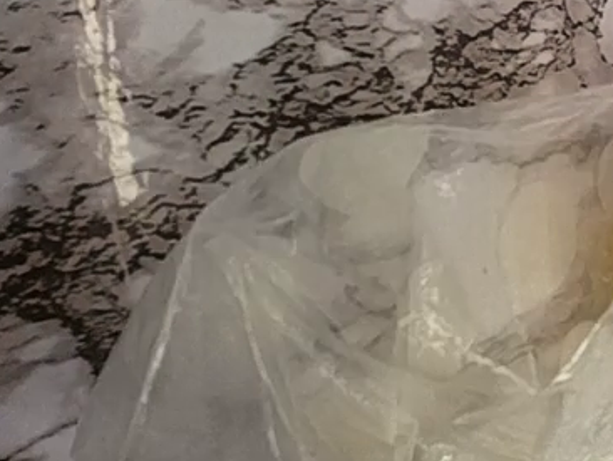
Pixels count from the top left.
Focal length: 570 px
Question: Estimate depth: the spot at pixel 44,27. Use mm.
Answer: 81 millimetres

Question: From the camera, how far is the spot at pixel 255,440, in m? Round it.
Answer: 0.10 metres

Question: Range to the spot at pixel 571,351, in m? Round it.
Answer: 0.14 metres

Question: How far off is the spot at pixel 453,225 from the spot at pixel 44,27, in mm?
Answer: 89 millimetres

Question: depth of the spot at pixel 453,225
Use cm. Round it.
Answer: 12 centimetres

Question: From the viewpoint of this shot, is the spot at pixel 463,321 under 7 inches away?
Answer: Yes

